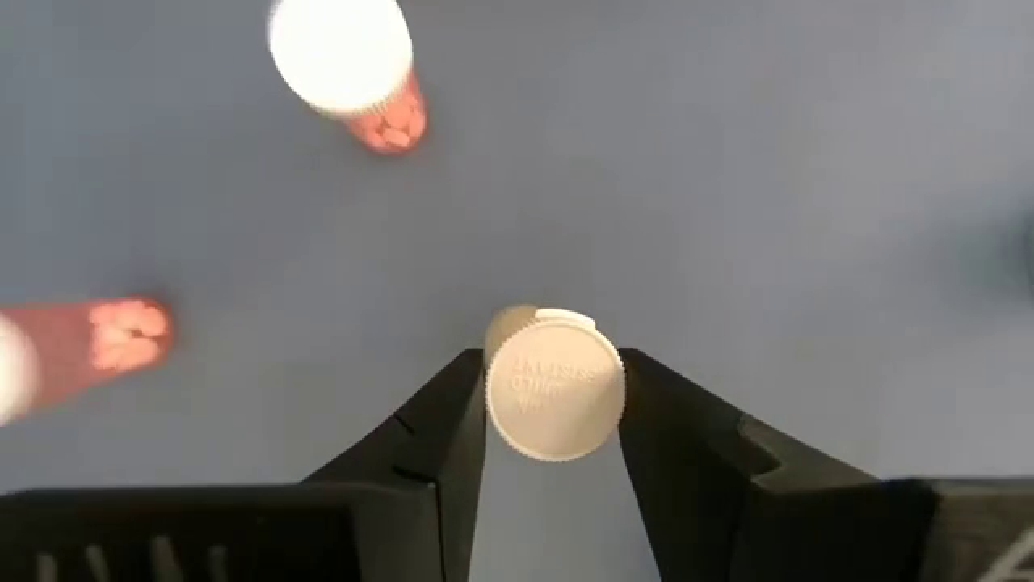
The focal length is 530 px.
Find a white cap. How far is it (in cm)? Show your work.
Location: (340, 39)
Opposite edges: (273, 56), (411, 56)
Span in pixels = 411 - 273 = 138 px
True span ≈ 2.7 cm
Depth = focal length × true span / span in pixels = 530 × 2.7 / 138 = 10.4 cm
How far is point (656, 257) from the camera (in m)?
0.172
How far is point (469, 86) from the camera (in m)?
0.166
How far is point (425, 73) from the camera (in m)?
0.166
